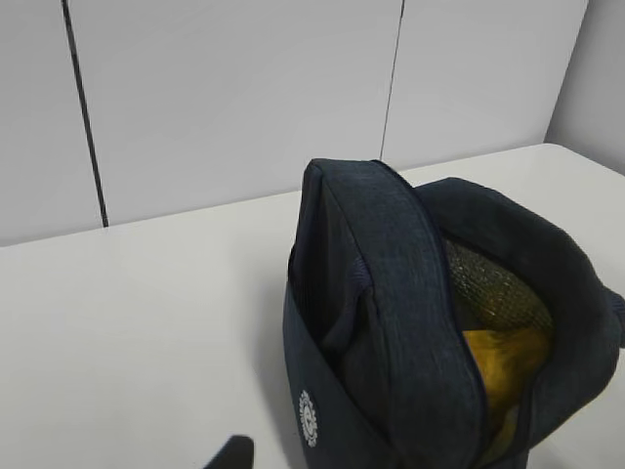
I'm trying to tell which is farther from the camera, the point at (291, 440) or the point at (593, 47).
The point at (593, 47)
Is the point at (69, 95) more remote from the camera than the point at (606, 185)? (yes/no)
No
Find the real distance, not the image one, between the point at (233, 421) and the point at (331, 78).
0.41 meters
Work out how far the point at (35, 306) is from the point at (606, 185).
0.74 meters
